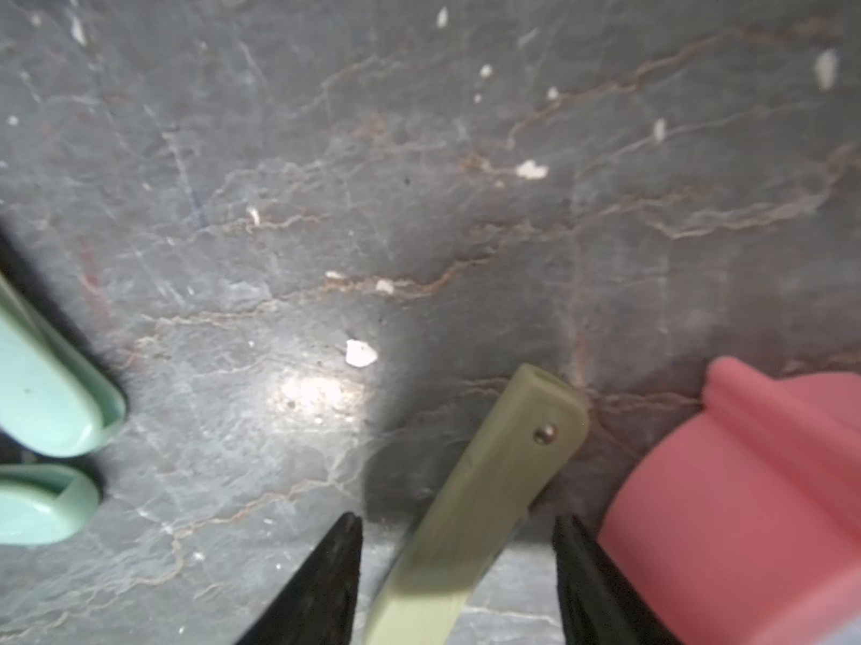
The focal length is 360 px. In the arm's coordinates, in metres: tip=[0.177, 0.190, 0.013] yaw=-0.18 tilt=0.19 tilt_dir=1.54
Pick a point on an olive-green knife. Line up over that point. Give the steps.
Olive-green knife: pixel (502, 474)
Where the gripper would land: (464, 529)
Offset right in the image: about 0.009 m
Offset up in the image: about 0.019 m
Image right, in the arm's axes = (cos(yaw), sin(yaw)) = (cos(-0.18), sin(-0.18)) = (0.984, -0.179)
Image up, in the arm's axes = (-sin(yaw), cos(yaw)) = (0.179, 0.984)
Move = offset right * image right + offset up * image up = 0.009 * (0.984, -0.179) + 0.019 * (0.179, 0.984) = (0.012, 0.017) m
New position = tip + move = (0.177, 0.190) + (0.012, 0.017) = (0.189, 0.207) m
Length of the move = sqrt(0.012^2 + 0.017^2) = 0.021 m
Already lined up (within 0.02 m)? 0.021 >= 0.02, so no
